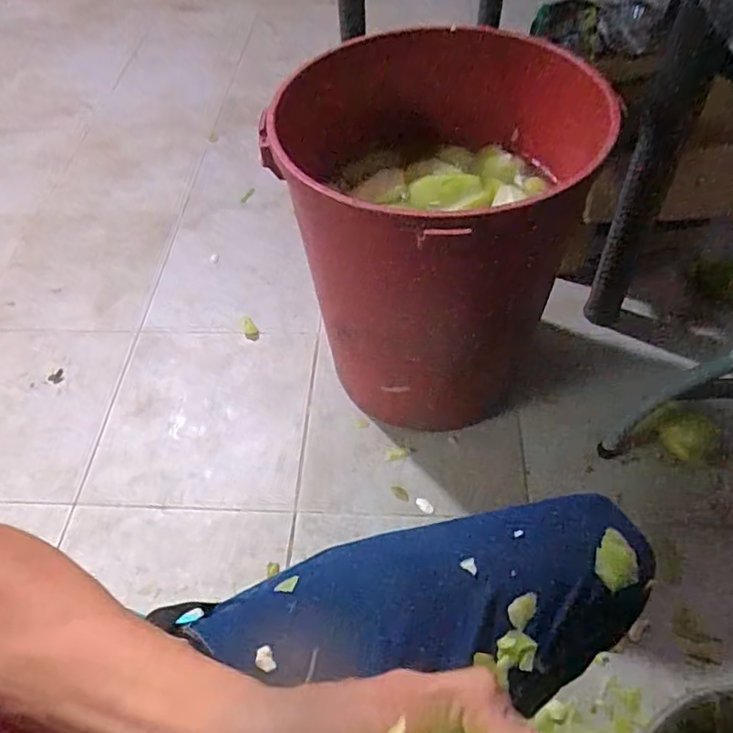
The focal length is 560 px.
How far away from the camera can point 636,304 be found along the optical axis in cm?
122.2

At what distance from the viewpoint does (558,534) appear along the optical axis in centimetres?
45.8

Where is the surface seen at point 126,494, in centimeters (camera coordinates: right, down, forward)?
(-42.9, 22.9, 100.9)

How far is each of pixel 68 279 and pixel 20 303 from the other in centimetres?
11.8

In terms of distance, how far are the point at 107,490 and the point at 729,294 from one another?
128.3 centimetres

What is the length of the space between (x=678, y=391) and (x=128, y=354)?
3.363ft

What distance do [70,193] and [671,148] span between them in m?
1.437

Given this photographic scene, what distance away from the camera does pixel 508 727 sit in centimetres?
20.6

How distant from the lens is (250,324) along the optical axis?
4.008ft

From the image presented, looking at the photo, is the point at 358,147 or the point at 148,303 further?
the point at 148,303

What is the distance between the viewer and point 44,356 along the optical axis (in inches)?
47.62

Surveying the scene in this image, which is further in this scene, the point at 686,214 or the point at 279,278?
the point at 279,278

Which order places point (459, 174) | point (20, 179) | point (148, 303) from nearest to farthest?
point (459, 174), point (148, 303), point (20, 179)

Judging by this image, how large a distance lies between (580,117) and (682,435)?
1.793 ft

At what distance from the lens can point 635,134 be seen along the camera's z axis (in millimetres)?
881

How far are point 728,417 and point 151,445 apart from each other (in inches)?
41.21

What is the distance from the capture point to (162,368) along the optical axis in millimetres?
1163

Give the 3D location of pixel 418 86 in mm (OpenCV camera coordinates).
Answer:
(73, -397, 800)

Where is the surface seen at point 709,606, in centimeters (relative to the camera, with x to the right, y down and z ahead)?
(53.8, 37.7, 88.6)

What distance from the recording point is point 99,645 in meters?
0.262

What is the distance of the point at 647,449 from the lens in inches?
38.12

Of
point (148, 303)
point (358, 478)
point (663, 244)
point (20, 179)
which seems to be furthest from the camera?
point (20, 179)
